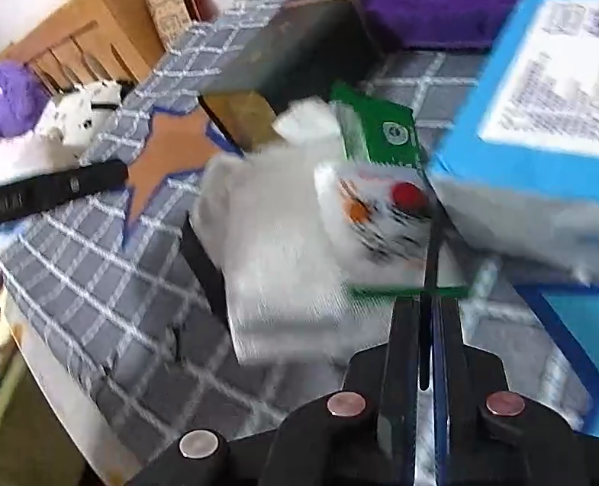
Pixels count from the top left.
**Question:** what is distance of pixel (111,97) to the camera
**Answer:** approximately 49.3 in

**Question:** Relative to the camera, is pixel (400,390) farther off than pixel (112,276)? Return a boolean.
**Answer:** false

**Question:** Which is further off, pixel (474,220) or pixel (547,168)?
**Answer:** pixel (474,220)

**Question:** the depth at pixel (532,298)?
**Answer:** approximately 7.2 in

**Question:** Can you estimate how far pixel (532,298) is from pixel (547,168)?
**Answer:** approximately 2.4 in

